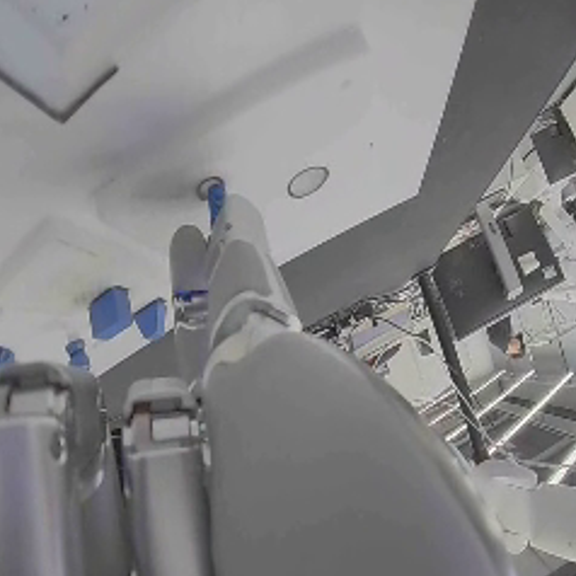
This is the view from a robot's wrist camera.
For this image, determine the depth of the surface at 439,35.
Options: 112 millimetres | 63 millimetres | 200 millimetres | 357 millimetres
112 millimetres

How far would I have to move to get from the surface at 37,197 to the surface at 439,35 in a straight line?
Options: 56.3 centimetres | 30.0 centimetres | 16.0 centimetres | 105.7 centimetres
16.0 centimetres

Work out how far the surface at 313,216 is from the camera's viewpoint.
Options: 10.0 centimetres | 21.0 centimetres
21.0 centimetres

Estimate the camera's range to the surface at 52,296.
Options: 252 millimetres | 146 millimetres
146 millimetres

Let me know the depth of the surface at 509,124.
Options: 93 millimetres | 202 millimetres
202 millimetres

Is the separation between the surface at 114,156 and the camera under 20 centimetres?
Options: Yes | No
Yes

